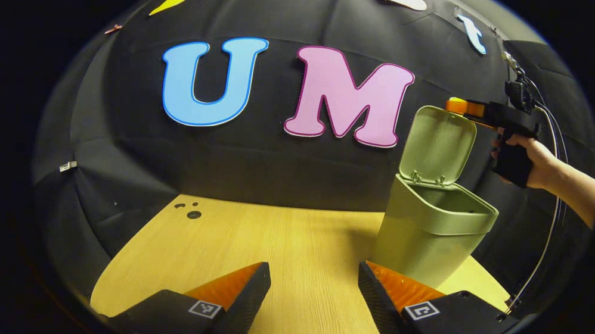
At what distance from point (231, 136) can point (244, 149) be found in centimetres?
6.1

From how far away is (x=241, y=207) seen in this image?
663mm

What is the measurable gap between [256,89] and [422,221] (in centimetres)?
50.2

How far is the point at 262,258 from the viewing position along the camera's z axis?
42.8 centimetres

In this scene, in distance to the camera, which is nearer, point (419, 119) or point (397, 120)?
point (419, 119)

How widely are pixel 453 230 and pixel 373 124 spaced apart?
38.7 cm

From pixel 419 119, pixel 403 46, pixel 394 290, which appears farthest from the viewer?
pixel 403 46

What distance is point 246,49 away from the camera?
40.7 centimetres

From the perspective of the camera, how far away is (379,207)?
634 millimetres

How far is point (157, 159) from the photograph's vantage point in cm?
54.1

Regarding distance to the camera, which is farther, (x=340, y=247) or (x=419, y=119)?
(x=340, y=247)

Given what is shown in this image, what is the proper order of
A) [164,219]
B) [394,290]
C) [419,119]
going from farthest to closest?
[164,219]
[419,119]
[394,290]

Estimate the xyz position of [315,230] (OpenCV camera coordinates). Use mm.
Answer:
(53, 226, 564)

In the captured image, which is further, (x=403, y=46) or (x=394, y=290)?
(x=403, y=46)

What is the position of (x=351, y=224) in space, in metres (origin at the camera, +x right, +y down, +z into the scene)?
(0.183, 0.223, 0.604)

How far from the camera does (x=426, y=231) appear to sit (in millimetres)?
238

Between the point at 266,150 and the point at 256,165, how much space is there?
65 mm

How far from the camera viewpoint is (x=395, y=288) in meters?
0.085

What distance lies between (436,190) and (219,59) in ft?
2.263

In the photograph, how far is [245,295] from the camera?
0.087 metres

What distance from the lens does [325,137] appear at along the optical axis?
1.748ft

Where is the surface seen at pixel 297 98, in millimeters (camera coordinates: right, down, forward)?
(-2, -207, 477)

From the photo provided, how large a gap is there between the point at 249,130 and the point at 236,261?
396 mm
